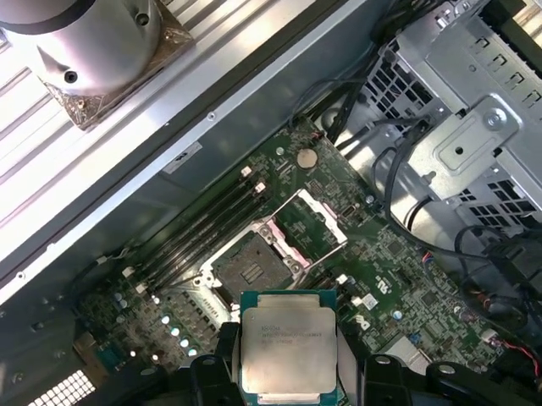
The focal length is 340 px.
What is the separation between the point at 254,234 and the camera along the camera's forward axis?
0.329m

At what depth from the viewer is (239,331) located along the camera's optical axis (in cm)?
15.0

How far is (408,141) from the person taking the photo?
26.3 centimetres

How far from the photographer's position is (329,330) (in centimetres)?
15.4

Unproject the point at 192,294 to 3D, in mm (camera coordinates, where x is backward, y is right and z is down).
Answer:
(-327, -74, 86)

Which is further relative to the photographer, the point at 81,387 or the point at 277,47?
the point at 81,387

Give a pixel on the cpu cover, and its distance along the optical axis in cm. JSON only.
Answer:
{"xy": [312, 221], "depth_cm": 33.1}

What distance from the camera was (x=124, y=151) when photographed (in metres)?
0.364

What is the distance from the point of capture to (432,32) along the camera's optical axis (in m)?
0.259

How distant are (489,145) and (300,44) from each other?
0.550 ft

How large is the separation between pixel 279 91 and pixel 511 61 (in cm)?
18.4

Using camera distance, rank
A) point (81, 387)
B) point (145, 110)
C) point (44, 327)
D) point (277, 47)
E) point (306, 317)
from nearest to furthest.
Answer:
point (306, 317) → point (277, 47) → point (44, 327) → point (81, 387) → point (145, 110)

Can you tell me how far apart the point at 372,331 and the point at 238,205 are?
0.178 m

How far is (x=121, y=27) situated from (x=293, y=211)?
9.29 inches

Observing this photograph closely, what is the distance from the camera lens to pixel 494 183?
0.274 m

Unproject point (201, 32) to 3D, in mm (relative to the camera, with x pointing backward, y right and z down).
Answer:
(-373, -75, -195)

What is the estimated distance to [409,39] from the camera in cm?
26.1

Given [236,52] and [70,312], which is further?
[236,52]
